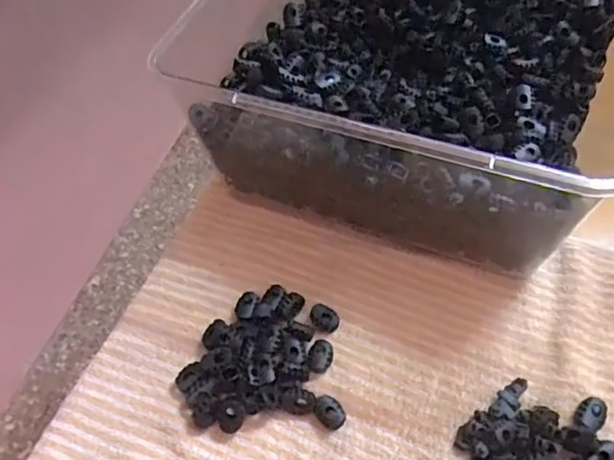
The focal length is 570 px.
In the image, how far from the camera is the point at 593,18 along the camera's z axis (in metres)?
0.444

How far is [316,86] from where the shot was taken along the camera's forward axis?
0.444 m

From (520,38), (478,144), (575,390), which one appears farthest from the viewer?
(520,38)

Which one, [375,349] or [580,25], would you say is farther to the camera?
[580,25]

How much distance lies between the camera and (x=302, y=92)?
435 mm

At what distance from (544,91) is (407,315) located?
0.662ft

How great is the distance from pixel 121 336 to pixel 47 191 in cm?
101.4

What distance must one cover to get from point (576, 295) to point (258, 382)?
0.762 ft

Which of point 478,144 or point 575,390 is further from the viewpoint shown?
point 478,144

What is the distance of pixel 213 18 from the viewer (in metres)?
1.336

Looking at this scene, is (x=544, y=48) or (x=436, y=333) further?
(x=544, y=48)

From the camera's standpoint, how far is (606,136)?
0.640 metres

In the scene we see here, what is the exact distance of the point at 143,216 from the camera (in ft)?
3.714

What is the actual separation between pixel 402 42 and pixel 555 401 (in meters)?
0.326

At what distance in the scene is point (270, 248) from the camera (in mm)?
456

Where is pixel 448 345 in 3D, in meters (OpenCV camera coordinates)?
(0.099, 0.081, 0.400)

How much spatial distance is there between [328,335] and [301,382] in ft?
0.134

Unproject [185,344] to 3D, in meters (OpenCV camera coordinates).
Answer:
(-0.087, 0.082, 0.407)

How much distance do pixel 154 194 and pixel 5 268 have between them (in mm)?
427

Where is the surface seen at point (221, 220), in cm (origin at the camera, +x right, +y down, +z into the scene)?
(-7.2, -0.8, 48.2)

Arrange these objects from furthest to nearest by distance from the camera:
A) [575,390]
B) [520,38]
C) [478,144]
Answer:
[520,38], [478,144], [575,390]

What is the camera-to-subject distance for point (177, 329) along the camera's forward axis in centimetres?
41.5

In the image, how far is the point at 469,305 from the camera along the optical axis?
0.414m
